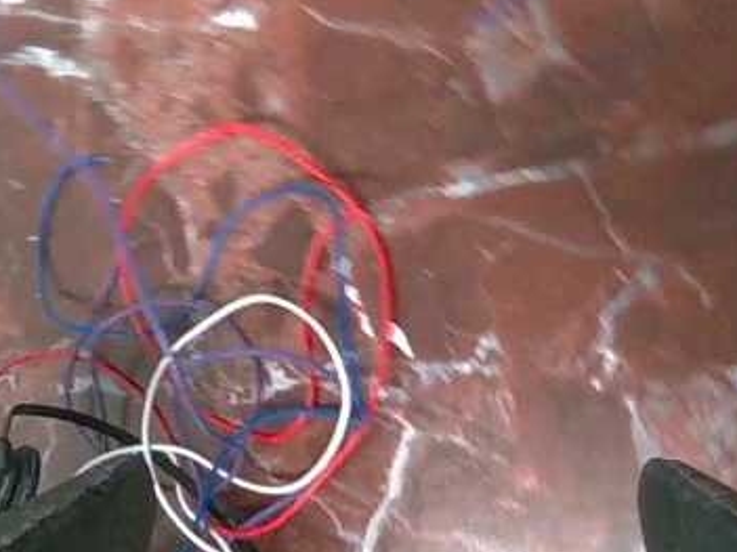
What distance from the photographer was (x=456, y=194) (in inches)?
9.42

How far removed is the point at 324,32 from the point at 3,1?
0.157 metres

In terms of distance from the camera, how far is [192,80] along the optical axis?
0.292m

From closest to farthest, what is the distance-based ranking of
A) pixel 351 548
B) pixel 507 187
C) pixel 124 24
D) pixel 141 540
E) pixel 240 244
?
1. pixel 141 540
2. pixel 507 187
3. pixel 351 548
4. pixel 240 244
5. pixel 124 24

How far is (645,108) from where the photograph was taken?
21.3cm

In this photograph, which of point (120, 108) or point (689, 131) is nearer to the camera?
point (689, 131)

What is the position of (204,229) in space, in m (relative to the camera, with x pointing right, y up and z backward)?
(-0.056, 0.015, -0.288)

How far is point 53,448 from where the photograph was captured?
1.076 ft

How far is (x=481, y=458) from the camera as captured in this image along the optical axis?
0.762 feet

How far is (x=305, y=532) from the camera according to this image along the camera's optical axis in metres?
0.264

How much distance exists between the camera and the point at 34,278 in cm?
33.4

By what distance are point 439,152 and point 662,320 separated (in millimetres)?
79

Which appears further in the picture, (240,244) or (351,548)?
(240,244)

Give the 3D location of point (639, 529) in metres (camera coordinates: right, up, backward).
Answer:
(0.071, -0.067, -0.209)

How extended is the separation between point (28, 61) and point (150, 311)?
0.377ft

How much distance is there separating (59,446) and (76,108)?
131mm

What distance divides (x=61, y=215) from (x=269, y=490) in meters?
0.138

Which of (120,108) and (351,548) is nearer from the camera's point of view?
(351,548)

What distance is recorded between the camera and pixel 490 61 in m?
0.235

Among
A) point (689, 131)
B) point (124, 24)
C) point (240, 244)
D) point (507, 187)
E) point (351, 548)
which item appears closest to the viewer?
point (689, 131)

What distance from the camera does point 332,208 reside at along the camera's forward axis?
0.261m

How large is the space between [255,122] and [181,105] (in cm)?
3.3

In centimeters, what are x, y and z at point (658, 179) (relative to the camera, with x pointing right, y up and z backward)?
(7.4, 2.4, -21.0)
